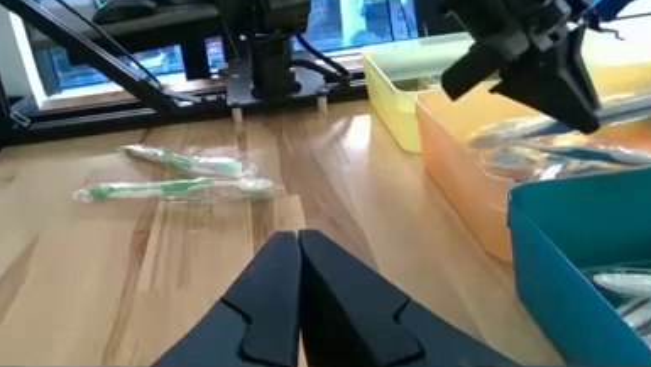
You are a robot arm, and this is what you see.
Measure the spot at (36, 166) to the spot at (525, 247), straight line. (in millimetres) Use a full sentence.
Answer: The vector from the spot at (36, 166) to the spot at (525, 247) has a length of 519 mm.
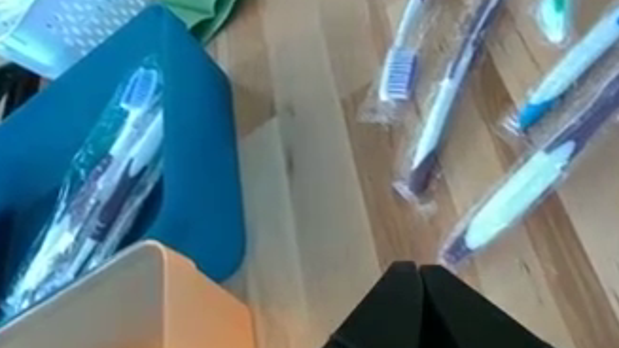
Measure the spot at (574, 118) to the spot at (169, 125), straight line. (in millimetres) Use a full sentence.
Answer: The vector from the spot at (574, 118) to the spot at (169, 125) has a length of 205 mm.
